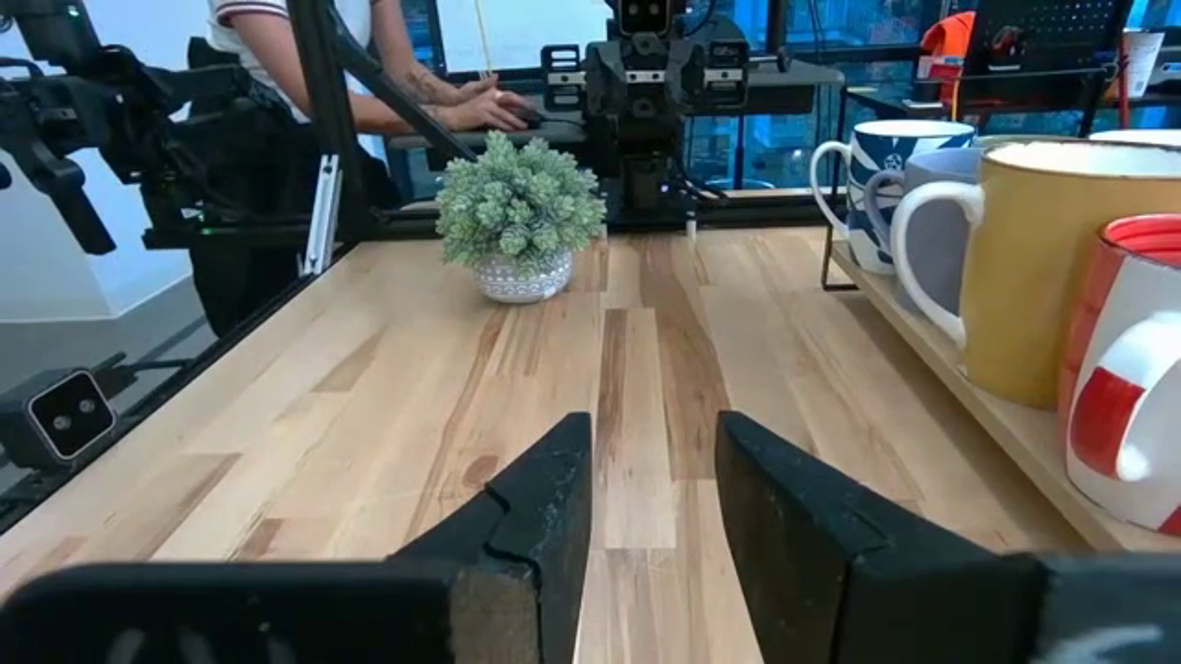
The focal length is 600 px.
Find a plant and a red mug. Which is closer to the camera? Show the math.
Plant: at (523, 211), depth ≈ 48.0 cm
Red mug: at (1121, 366), depth ≈ 18.5 cm
Depths: 18.5 < 48.0
Closer: red mug
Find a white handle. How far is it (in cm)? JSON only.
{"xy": [956, 192], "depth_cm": 29.3}
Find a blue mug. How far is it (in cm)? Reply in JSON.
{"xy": [888, 141], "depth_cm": 42.1}
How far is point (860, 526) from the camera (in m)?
0.065
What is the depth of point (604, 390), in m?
0.424
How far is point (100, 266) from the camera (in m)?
2.718
